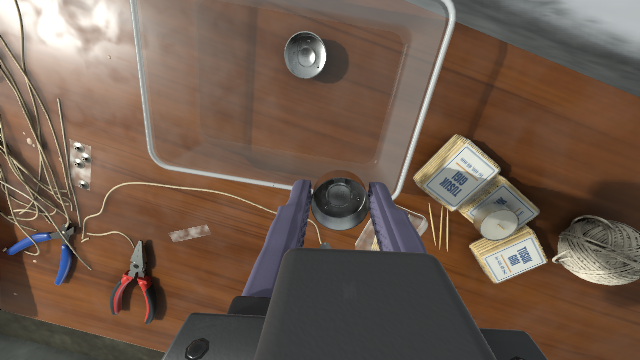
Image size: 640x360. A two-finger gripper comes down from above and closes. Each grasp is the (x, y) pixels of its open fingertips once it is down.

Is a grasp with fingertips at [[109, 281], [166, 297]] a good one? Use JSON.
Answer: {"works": true}

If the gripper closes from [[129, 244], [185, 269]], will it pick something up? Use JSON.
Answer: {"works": false, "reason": "off_balance"}

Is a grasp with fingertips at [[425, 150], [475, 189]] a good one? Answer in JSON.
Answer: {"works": true}

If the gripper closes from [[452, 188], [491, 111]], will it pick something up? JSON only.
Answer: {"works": false, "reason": "finger_hits_object"}

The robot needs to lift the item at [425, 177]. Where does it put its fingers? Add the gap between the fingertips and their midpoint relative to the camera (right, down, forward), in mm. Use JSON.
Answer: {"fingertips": [[416, 189], [463, 131]], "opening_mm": 77, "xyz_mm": [129, -20, 266]}

